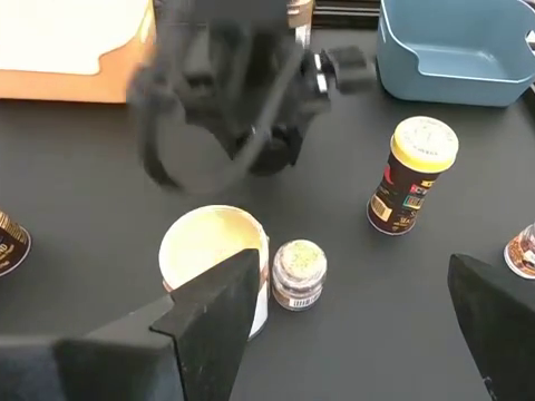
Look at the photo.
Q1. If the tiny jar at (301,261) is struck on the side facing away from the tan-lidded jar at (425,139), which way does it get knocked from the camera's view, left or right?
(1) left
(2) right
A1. (2) right

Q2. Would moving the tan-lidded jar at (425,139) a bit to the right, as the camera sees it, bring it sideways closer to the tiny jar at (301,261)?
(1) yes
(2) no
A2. (2) no

